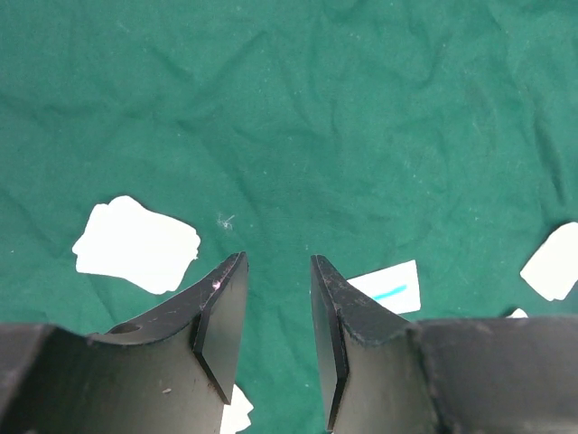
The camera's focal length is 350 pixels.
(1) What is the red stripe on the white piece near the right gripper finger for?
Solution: The stripe is light blue, not red; its purpose isn't clear.
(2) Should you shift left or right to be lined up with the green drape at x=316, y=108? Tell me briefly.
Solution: right
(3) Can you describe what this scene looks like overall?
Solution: A slightly wrinkled green cloth fills the view, with several flat white pieces scattered on it, one of them marked with a light blue stripe. Two dark gripper fingers reach in from the bottom of the photo, partly covering some of the pieces.
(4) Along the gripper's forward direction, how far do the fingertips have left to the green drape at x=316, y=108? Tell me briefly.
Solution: 13.9 cm along the approach axis.
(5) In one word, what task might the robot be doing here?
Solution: Grasping
